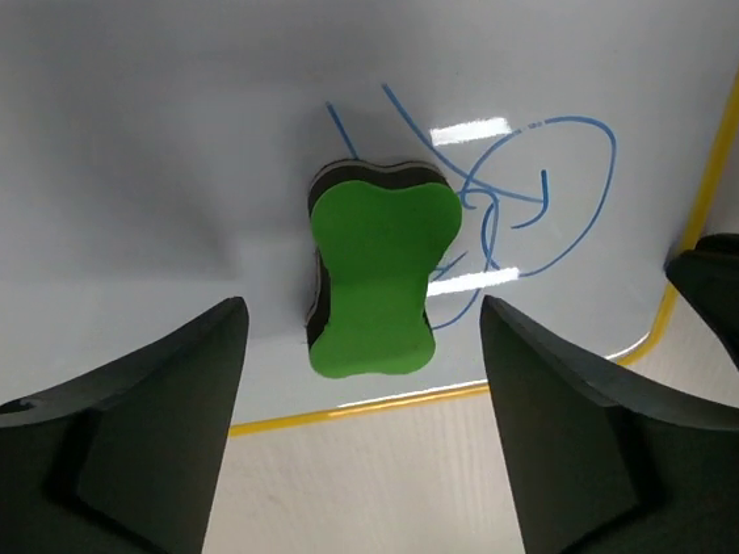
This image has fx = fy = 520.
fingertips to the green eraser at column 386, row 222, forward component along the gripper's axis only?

13 millimetres

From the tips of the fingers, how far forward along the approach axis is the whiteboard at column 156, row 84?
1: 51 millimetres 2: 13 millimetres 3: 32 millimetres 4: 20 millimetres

3: 32 millimetres

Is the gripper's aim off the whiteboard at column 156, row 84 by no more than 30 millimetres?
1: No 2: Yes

1: No

